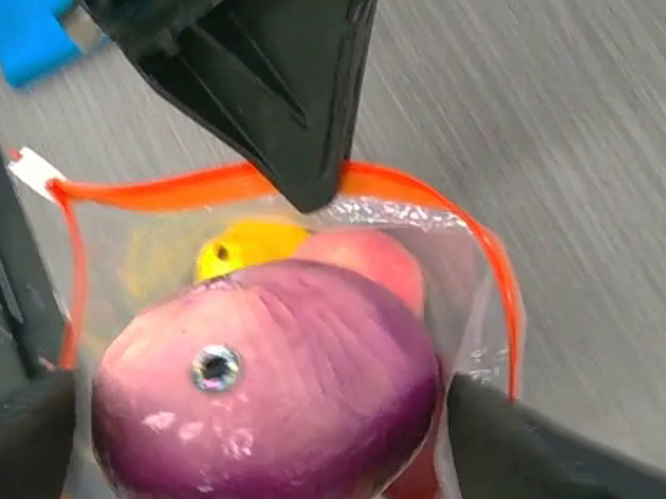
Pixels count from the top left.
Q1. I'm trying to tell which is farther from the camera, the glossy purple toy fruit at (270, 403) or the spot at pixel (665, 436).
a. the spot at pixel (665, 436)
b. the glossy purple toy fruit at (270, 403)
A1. a.

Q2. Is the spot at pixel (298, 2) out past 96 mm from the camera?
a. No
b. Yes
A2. b.

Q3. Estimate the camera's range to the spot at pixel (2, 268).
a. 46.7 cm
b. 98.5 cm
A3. a.

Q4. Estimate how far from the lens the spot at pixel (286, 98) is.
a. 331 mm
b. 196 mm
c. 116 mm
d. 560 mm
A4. b.

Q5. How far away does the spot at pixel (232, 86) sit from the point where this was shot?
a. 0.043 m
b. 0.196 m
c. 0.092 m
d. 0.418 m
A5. b.

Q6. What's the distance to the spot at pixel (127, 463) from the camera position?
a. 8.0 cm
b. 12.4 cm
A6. b.

